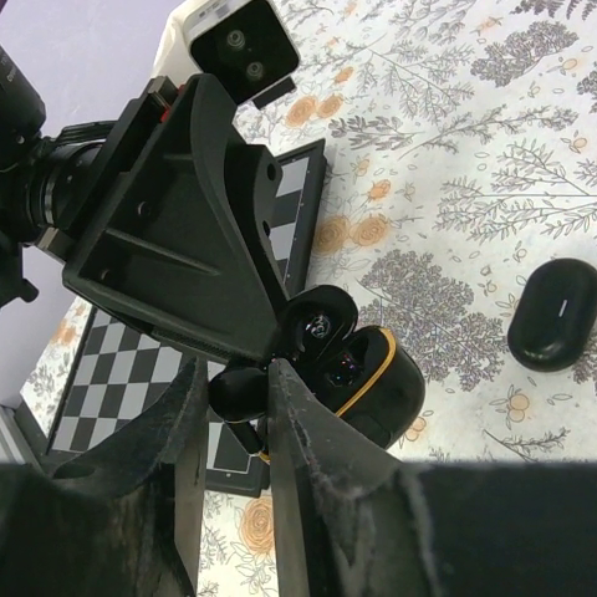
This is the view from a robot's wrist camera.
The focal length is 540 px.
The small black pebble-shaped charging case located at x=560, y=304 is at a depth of 0.290 metres.
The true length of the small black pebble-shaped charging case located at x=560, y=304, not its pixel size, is 0.065 metres.
